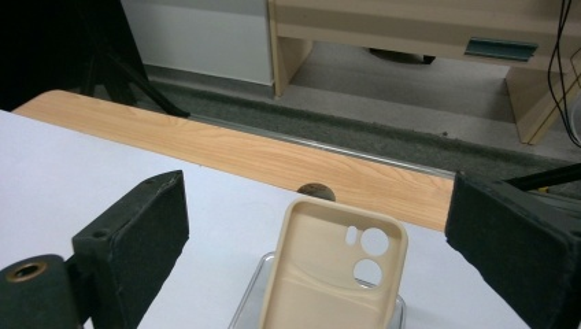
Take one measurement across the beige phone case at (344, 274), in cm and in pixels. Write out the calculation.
Actual span ≈ 8.0 cm
Edges: (275, 260), (398, 286)
Span in pixels = √((398 - 275)² + (286 - 260)²) = 126 px
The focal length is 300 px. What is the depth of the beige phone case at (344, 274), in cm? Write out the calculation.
Depth = focal length · actual span / span in pixels = 300 · 8.0 / 126 = 19.0 cm
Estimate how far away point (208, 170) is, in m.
0.37
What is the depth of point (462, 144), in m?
1.32
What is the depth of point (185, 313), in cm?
25.4
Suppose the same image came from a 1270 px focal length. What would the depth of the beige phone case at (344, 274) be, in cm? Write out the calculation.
Depth = focal length · actual span / span in pixels = 1270 · 8.0 / 126 = 80.6 cm
